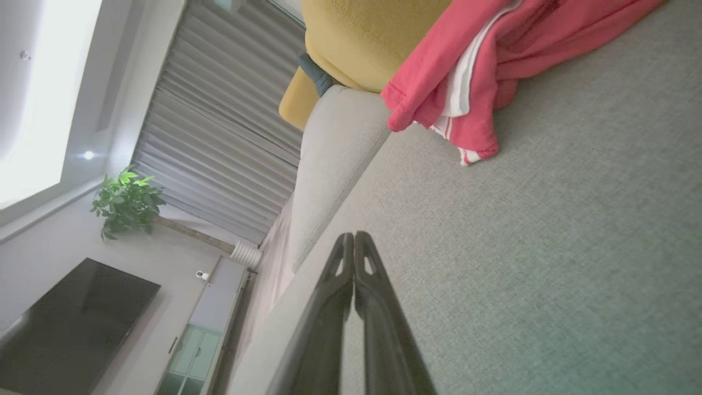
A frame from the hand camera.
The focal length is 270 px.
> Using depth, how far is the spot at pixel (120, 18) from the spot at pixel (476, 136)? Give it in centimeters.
about 385 cm
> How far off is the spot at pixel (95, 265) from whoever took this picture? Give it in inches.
about 97 in
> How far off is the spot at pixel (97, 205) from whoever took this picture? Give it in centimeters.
about 285 cm
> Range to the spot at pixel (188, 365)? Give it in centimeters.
about 208 cm
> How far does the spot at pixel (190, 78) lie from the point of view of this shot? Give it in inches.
about 131 in
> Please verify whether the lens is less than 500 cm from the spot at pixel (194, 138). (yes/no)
yes
